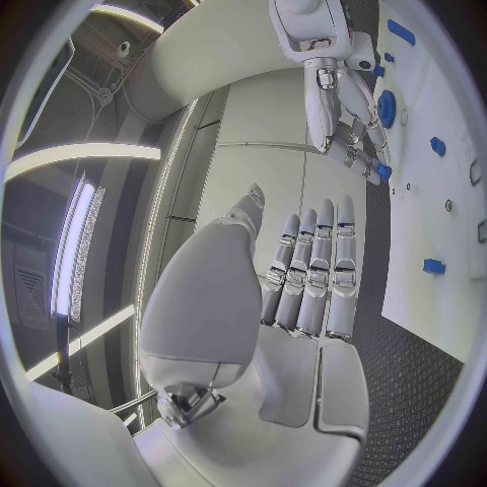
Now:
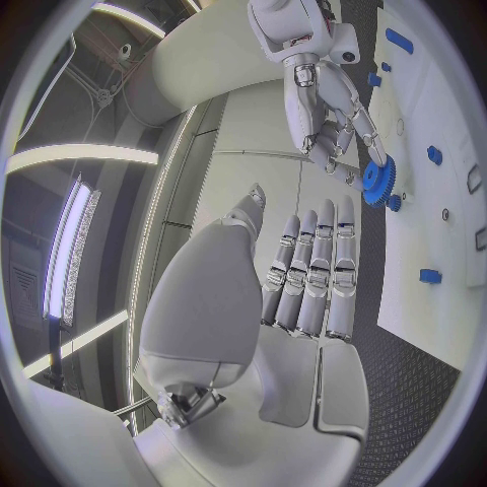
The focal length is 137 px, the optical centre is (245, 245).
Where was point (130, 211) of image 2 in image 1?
[134, 207]
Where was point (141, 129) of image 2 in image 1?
[143, 125]
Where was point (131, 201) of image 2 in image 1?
[135, 197]
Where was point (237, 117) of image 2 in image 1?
[240, 109]
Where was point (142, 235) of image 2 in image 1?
[147, 230]
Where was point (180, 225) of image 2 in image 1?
[184, 219]
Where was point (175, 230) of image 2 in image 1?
[179, 224]
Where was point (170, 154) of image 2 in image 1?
[173, 149]
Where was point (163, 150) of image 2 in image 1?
[166, 145]
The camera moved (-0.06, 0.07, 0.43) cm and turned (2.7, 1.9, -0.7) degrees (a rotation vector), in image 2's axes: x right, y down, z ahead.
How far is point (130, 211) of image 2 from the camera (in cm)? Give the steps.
Match in image 1: (134, 207)
Lens distortion: too large to triangulate
Estimated depth ≈ 142.3 cm
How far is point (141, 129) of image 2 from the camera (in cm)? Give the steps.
Match in image 1: (143, 125)
Lens distortion: too large to triangulate
Estimated depth ≈ 149.5 cm
